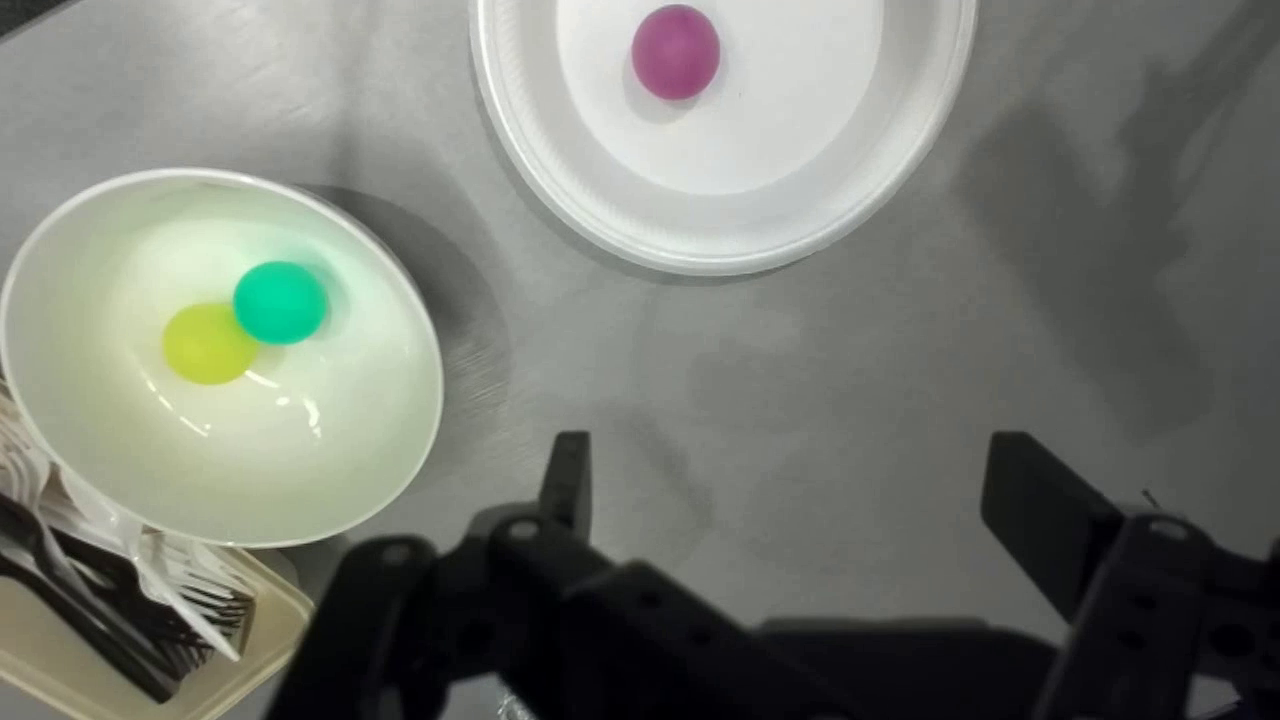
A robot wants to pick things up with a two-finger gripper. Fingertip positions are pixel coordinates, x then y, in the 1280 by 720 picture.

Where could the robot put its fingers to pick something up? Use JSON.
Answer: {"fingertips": [[235, 250], [338, 338]]}

